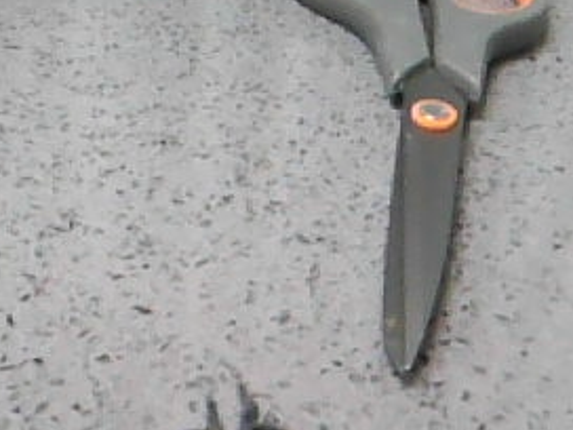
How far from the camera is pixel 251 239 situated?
0.721ft

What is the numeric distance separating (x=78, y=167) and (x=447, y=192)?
83mm

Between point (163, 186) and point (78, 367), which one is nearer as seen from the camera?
point (78, 367)

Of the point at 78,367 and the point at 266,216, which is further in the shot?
the point at 266,216

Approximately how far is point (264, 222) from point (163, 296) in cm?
3.3

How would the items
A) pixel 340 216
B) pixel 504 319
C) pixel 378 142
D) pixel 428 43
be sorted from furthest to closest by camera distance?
pixel 428 43
pixel 378 142
pixel 340 216
pixel 504 319

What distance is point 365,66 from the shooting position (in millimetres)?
285

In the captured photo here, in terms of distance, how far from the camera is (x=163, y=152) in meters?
0.242

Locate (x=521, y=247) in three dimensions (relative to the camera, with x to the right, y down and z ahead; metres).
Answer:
(0.051, 0.007, 0.227)

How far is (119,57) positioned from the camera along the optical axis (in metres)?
0.275

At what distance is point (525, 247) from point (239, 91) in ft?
0.281

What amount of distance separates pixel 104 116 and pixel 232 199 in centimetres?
4.4

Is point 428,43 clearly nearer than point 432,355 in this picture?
No

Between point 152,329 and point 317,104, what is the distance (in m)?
0.095

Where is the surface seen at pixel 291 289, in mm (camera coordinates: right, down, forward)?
(1, 15, 208)

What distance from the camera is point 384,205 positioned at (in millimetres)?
235

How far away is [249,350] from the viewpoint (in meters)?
0.192

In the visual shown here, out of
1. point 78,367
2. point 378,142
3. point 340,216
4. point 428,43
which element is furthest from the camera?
point 428,43

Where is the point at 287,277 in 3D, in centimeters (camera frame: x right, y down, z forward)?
(0.0, 1.3, 21.1)

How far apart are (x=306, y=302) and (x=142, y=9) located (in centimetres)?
13.0

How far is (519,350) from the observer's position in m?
0.201

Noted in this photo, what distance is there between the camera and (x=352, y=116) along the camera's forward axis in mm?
263

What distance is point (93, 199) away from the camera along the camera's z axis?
22.4cm
